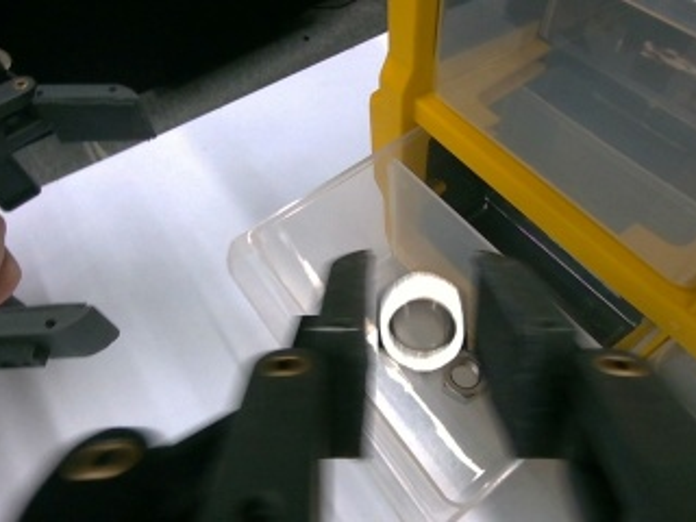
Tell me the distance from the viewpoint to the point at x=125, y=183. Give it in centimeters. 33.5 cm.
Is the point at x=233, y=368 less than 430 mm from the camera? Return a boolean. True
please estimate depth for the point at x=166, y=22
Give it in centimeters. 110.0 cm.
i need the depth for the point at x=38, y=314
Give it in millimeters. 149 mm.
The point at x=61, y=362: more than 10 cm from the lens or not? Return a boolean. True
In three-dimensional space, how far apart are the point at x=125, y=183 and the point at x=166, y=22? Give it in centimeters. 94.4 cm.
